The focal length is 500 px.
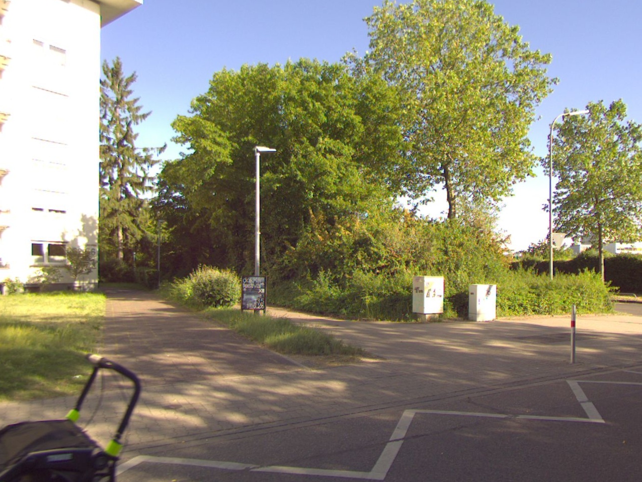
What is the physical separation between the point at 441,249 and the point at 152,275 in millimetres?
21095

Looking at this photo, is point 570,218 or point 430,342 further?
point 570,218

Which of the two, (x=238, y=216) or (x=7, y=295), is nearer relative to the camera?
(x=7, y=295)

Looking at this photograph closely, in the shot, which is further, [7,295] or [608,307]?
[7,295]

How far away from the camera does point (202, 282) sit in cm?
1627

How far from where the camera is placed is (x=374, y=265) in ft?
56.1

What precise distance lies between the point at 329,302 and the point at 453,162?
1472 cm

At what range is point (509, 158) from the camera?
2454cm

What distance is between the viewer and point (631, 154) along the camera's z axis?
2961cm

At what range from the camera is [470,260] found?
17.9m

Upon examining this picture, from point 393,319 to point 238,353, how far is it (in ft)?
20.3

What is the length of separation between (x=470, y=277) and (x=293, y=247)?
8740 mm

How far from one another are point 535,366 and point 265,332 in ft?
16.8

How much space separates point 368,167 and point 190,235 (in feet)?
47.0

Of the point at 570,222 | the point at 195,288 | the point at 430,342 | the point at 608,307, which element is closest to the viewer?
the point at 430,342

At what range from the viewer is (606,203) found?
29070mm

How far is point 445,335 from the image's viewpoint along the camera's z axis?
10389 mm

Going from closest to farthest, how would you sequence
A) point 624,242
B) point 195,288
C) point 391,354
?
point 391,354, point 195,288, point 624,242

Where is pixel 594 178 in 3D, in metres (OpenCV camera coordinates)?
(15.58, -3.41, 28.08)

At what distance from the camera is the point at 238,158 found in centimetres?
2121

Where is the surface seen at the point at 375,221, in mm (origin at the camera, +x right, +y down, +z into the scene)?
(2046, -696, 18642)

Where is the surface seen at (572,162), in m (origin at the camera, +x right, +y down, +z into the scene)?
(15.13, -4.52, 29.79)

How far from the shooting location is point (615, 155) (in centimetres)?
2753
